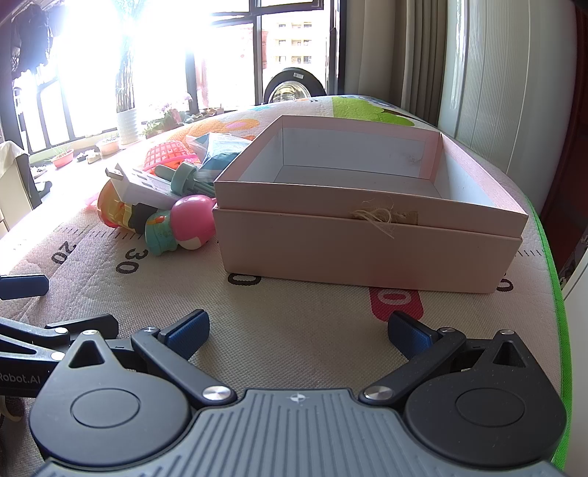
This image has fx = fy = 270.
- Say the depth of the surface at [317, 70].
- 207.2 cm
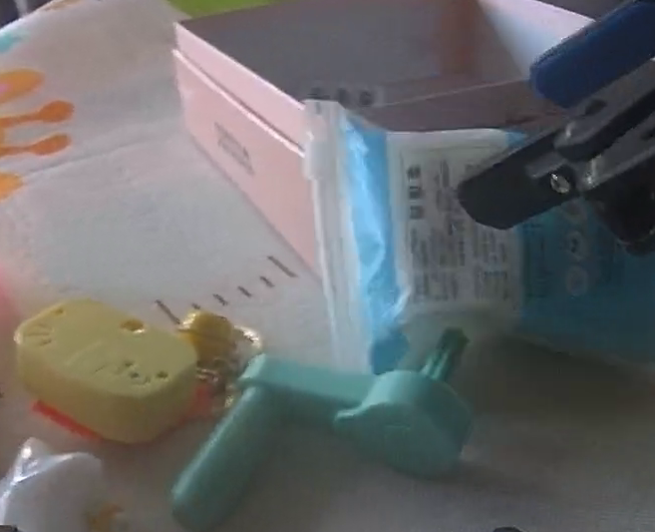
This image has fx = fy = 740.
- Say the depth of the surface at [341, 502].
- 19.6 cm
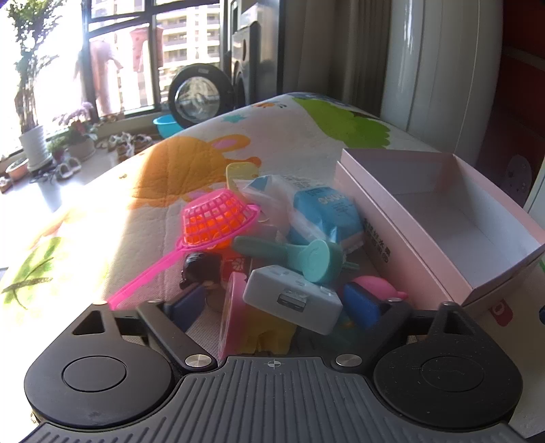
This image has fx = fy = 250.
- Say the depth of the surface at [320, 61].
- 63.0 cm
